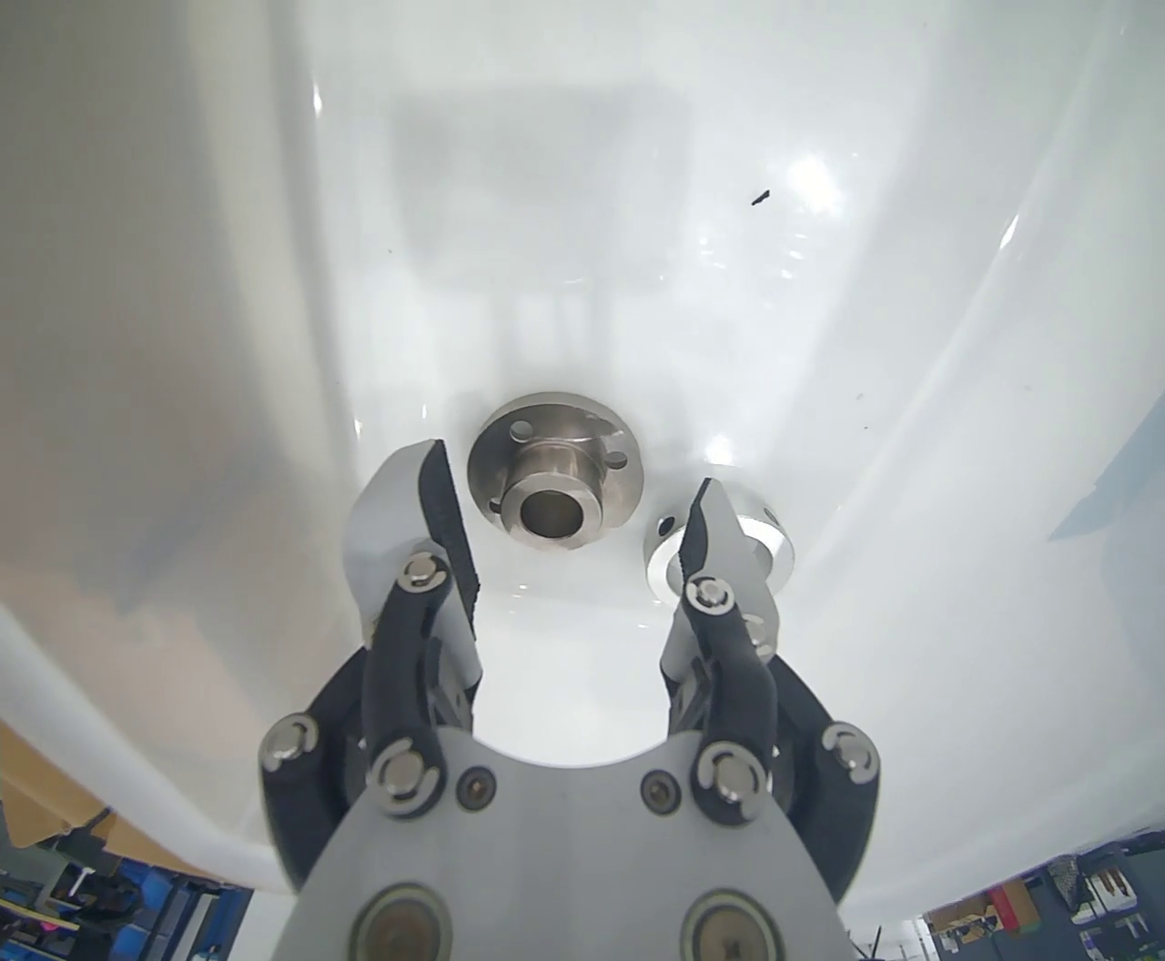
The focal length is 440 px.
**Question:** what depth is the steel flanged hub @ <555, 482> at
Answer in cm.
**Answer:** 11.8 centimeters

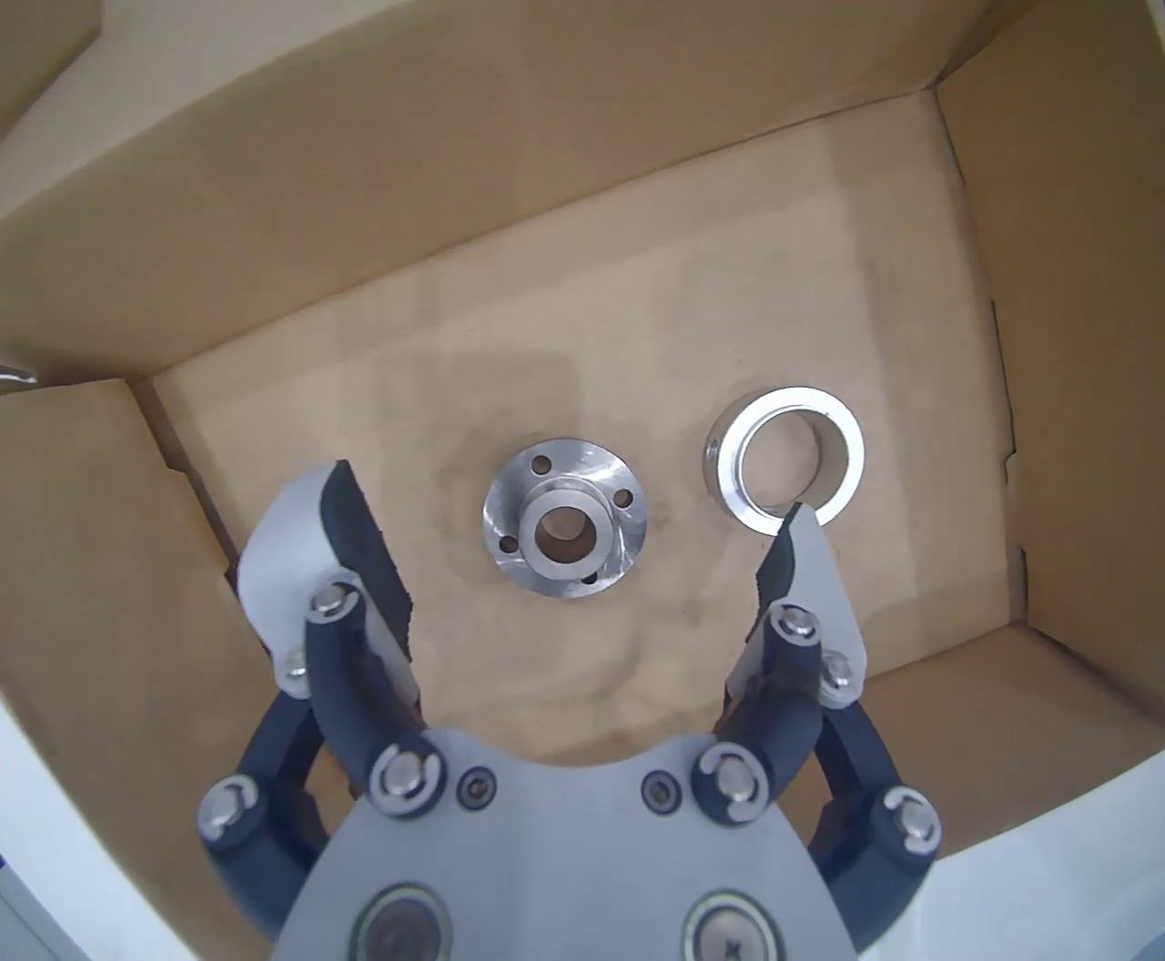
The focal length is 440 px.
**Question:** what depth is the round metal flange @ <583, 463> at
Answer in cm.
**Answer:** 14.5 centimeters

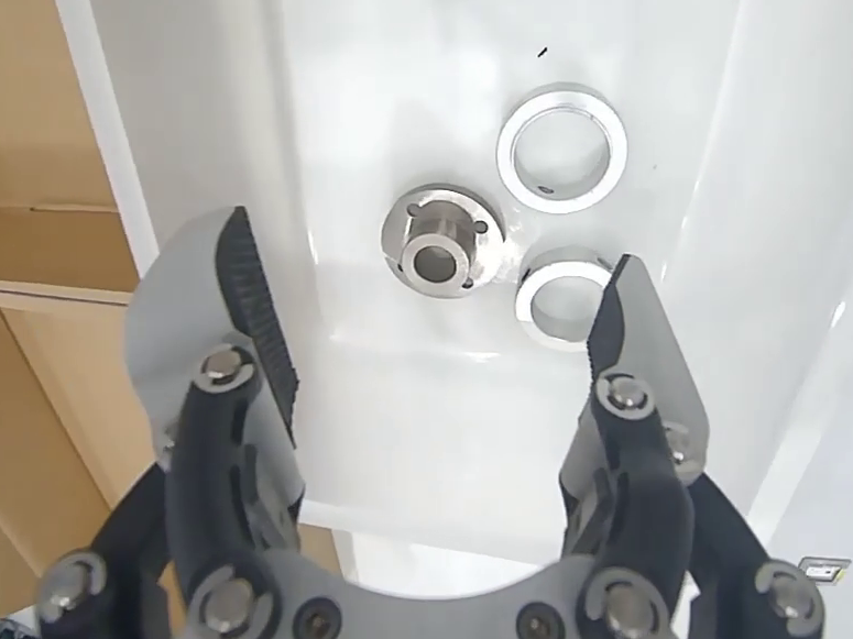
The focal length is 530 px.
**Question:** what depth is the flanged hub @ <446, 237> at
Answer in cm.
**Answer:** 21.8 centimeters

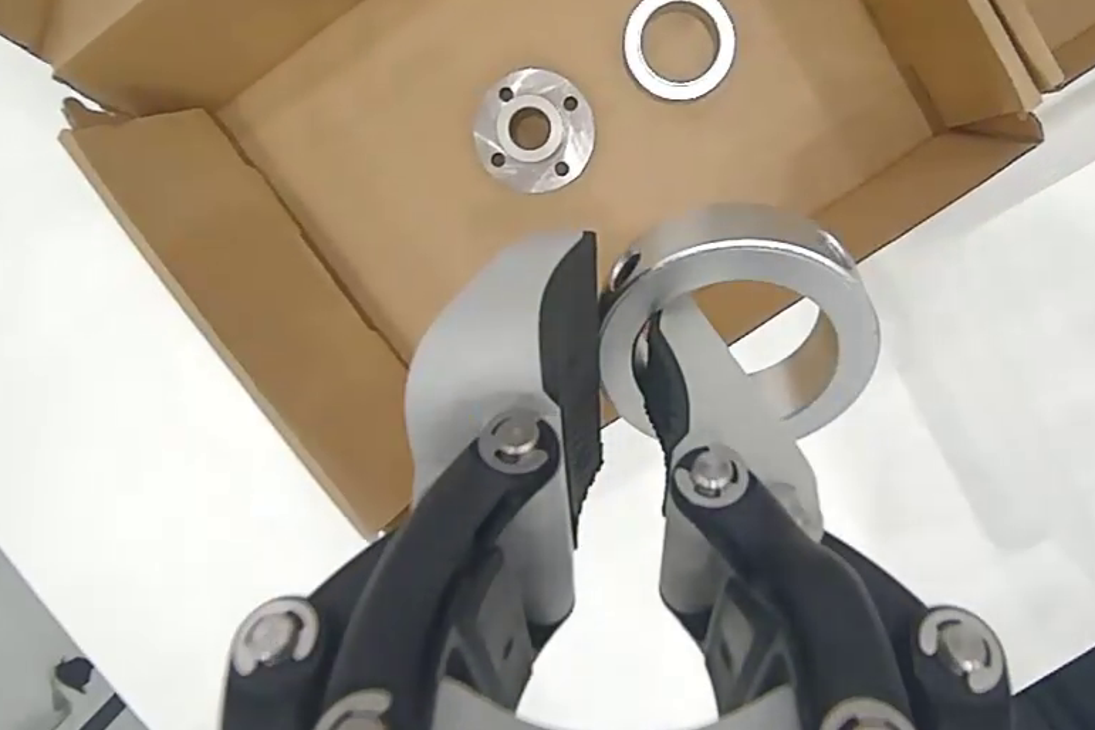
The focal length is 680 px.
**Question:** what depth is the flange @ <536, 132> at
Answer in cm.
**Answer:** 31.7 centimeters

